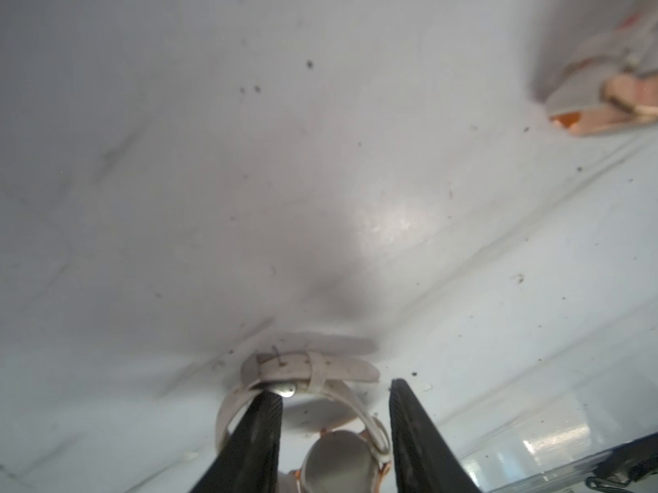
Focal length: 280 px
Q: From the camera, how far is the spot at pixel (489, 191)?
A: 7.1 centimetres
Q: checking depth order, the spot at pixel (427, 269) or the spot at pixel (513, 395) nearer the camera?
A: the spot at pixel (427, 269)
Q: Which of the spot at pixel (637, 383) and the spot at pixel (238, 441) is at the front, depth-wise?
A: the spot at pixel (238, 441)
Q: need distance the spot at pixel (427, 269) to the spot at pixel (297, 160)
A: 5.0 centimetres
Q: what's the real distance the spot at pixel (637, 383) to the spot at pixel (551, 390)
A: 8.3 centimetres
